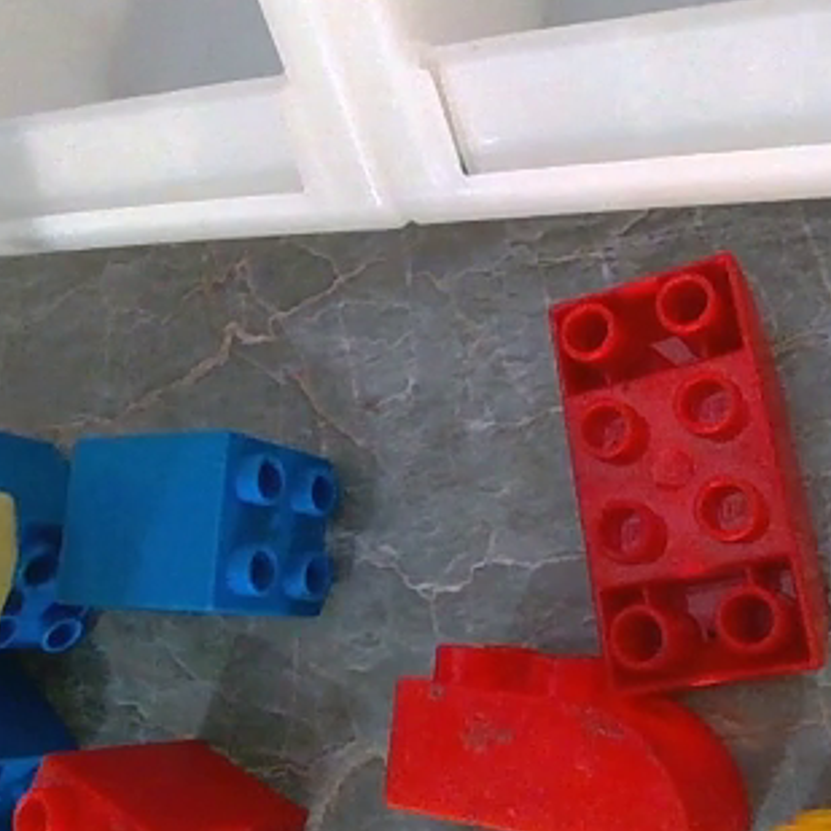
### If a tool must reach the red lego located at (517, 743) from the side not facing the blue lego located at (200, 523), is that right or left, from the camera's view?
right

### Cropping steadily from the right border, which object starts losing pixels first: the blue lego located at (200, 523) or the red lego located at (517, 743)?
the red lego

